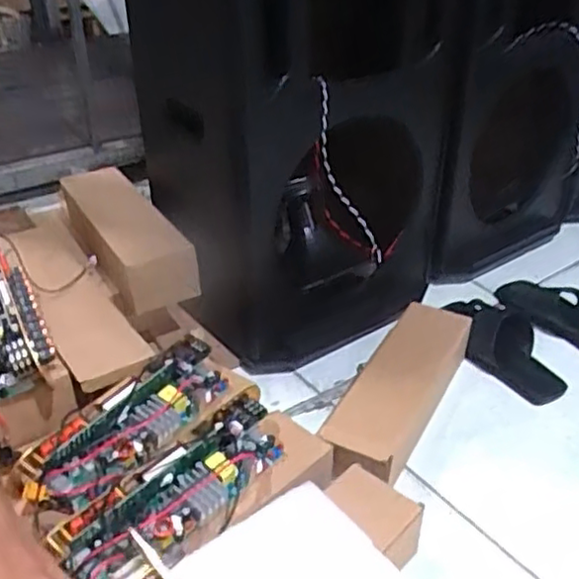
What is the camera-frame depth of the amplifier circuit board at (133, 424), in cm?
73.4
